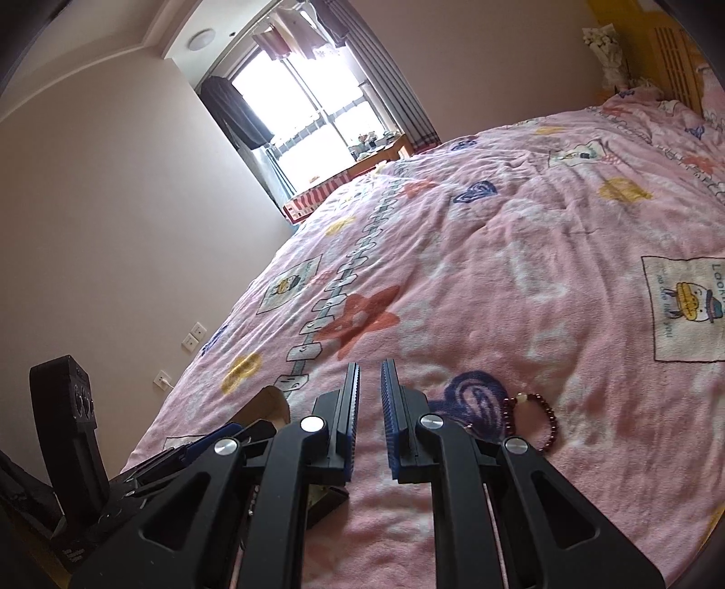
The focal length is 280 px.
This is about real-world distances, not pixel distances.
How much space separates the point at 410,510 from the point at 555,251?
15.48 inches

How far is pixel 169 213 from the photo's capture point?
1370 millimetres

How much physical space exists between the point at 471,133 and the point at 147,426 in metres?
2.649

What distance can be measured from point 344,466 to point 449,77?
1.939 m

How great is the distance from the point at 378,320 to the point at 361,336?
0.039 metres

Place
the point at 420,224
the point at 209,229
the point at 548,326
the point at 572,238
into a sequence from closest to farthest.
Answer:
the point at 548,326, the point at 572,238, the point at 420,224, the point at 209,229

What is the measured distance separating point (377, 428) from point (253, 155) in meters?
3.038

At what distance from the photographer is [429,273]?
1.602ft

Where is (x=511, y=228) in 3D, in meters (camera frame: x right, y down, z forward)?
(0.264, -0.128, 0.443)

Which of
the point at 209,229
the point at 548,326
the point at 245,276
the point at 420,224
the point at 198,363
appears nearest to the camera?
the point at 548,326

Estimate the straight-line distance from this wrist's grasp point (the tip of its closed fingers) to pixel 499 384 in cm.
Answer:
20.7

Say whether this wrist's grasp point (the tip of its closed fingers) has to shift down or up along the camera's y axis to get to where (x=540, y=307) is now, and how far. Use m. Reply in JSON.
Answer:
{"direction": "up", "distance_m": 0.025}

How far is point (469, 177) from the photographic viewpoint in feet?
2.296

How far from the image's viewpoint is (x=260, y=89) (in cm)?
218.6

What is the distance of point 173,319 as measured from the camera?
4.436ft

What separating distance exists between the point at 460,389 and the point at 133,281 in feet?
5.500

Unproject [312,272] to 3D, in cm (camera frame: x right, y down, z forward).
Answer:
(-14.1, -7.2, 73.9)

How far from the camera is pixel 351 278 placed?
1.926ft

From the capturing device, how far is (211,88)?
5.623 feet

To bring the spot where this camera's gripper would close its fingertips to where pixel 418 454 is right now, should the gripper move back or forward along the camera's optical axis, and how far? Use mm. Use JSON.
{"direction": "back", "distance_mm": 62}

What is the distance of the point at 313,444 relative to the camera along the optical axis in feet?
0.225

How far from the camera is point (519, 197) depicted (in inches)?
20.16

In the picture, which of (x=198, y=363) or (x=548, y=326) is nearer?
(x=548, y=326)

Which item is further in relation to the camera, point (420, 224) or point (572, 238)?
point (420, 224)

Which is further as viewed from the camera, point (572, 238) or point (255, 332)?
point (255, 332)

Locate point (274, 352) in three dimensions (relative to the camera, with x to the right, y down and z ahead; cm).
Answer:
(-18.2, 10.8, 53.4)

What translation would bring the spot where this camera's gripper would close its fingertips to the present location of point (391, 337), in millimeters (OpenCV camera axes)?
(36, 19, 271)
